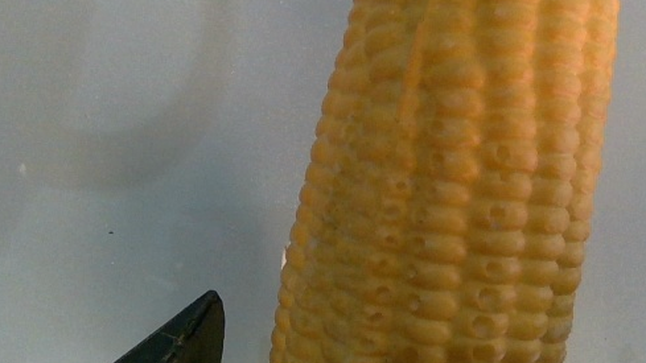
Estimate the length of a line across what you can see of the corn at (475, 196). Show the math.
Physical span ≈ 4.4 cm
Endpoints: (308, 167), (589, 216)
Span in the image = √((589 - 308)² + (216 - 167)²) = 285 px
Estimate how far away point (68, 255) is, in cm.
13.0
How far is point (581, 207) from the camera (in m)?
0.076
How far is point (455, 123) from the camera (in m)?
0.070
